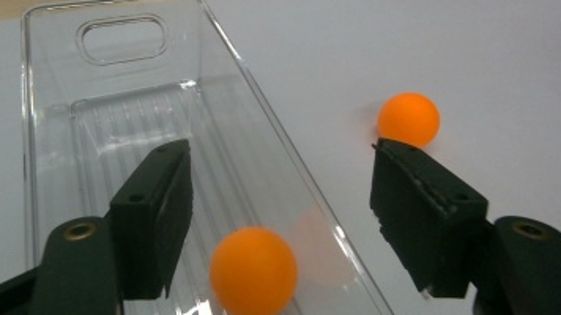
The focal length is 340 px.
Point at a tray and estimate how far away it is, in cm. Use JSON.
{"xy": [139, 82], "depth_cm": 25.2}
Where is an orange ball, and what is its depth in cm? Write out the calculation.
Position in the image: (252, 265)
Opposite edges: (210, 274), (297, 274)
Apparent size = 297 - 210 = 87 px
Real size ~ 3.8 cm
Distance from the camera = focal length * real size / apparent size = 340 * 3.8 / 87 = 14.9 cm
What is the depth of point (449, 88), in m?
0.295
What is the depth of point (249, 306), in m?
0.145
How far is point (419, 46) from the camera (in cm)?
33.1
